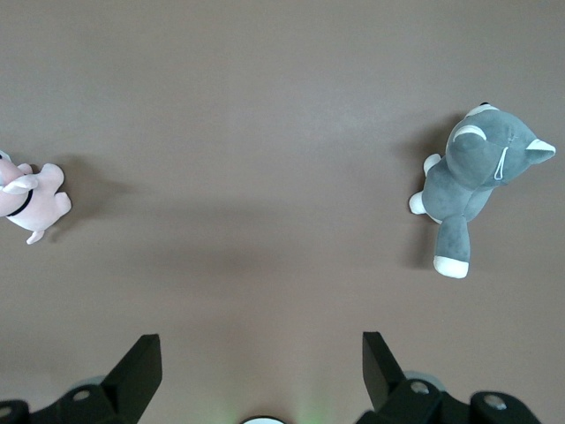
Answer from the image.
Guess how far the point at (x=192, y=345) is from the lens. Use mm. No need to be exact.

690

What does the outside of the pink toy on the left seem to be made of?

It seems to be made of soft plush fabric.

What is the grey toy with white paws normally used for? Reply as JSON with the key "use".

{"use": "playing with or cuddling"}

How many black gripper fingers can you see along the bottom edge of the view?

There are two black gripper fingers.

